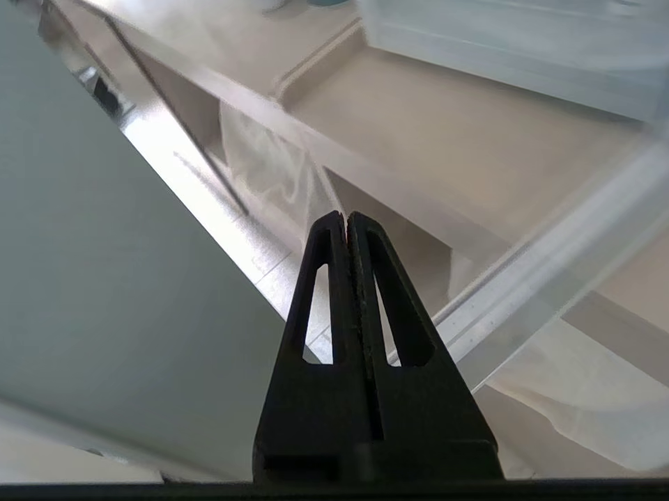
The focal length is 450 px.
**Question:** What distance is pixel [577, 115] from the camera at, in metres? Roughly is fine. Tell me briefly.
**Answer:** Pixel [577, 115] sits about 0.43 m away.

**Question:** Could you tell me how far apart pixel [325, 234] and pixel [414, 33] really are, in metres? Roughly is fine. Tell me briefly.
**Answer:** 0.47 m

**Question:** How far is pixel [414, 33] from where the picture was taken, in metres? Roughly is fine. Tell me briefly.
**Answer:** Estimated at 0.52 m.

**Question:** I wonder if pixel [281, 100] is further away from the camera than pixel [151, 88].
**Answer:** Nope

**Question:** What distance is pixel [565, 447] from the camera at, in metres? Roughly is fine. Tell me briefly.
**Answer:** Around 0.76 m.

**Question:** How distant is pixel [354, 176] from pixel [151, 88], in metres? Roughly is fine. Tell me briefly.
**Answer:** Approximately 0.96 m.

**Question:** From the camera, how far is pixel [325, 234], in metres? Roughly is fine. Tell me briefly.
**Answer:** That's 0.13 m.

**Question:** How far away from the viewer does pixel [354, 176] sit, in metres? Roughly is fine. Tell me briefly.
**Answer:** 0.55 m from the camera.

